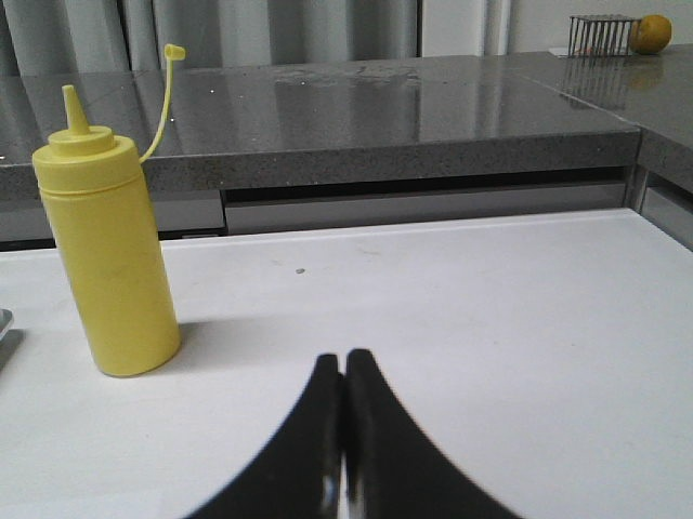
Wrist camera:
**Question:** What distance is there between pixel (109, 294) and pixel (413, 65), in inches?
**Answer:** 31

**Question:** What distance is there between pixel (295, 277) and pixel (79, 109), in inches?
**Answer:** 10

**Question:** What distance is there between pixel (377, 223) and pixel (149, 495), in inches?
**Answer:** 15

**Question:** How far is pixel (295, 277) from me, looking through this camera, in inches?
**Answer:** 20

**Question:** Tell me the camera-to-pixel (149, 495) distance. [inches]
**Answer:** 12

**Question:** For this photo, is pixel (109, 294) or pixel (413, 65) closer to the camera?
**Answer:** pixel (109, 294)

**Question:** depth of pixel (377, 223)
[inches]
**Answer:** 24

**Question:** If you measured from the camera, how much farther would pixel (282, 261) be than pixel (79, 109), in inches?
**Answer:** 8

